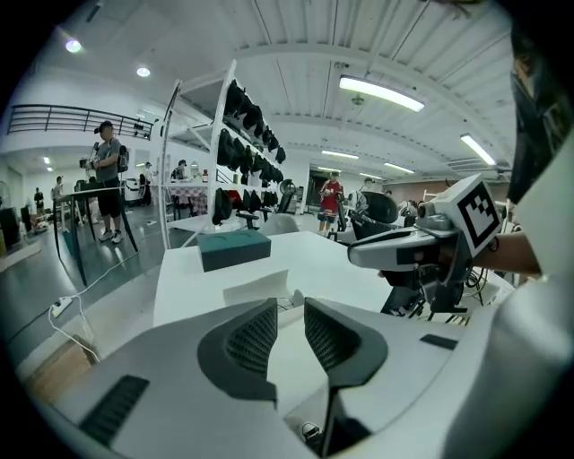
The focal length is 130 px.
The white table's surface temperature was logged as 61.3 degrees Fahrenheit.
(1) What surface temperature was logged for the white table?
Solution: 61.3 degrees Fahrenheit
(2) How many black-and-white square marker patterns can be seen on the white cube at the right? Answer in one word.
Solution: One
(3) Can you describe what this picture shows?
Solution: A fisheye view from a gripper shows a white table with a dark greenish box on it, another handheld device at the right, and a large workshop-like room with shelves and people in the background.
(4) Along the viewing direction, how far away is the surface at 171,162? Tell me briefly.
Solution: Roughly 3.73 m from the viewpoint.
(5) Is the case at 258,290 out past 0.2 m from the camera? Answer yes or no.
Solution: yes
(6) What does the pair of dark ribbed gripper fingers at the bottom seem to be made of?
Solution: Black rubber or plastic
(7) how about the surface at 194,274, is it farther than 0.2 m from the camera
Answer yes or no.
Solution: yes
